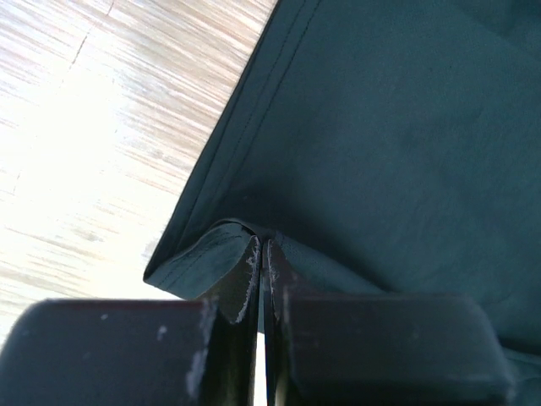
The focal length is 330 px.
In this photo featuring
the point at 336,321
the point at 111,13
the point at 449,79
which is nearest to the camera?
the point at 336,321

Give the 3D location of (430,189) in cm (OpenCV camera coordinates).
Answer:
(10.9, -1.1, 22.6)

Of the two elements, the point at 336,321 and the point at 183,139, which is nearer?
the point at 336,321

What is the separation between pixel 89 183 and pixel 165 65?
83 millimetres

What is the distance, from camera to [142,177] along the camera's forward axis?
20.0cm

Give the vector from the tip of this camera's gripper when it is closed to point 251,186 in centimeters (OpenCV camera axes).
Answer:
(-0.9, -3.0, 6.0)

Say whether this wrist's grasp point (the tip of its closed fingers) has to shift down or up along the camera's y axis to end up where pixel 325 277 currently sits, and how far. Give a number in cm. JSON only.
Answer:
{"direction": "down", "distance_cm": 3.4}

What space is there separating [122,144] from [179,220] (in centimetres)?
5.7

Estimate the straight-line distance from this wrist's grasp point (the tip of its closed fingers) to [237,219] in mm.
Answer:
69

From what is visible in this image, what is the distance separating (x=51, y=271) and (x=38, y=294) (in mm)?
22

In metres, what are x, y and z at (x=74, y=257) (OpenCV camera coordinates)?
(-0.128, 0.034, 0.215)

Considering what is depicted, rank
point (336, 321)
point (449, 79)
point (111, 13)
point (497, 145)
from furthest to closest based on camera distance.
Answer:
point (497, 145), point (449, 79), point (111, 13), point (336, 321)

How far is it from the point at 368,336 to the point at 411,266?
239 mm

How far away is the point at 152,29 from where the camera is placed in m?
0.172

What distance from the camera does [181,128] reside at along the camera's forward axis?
0.193m

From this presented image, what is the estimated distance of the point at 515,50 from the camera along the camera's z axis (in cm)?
19.8

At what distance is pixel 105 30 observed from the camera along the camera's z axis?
16.9 centimetres

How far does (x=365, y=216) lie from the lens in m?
0.227

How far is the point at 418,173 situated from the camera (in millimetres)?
221

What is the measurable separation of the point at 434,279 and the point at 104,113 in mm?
256

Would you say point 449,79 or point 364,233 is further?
point 364,233

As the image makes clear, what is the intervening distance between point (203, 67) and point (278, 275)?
0.133 meters

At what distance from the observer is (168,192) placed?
206 mm

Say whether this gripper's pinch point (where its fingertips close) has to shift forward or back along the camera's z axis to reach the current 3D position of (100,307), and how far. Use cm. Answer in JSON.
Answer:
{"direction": "back", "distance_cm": 11.6}

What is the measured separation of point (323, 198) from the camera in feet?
0.715

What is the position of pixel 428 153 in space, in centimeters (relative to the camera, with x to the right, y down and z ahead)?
(10.3, -3.4, 21.6)

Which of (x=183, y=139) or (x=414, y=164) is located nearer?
(x=183, y=139)
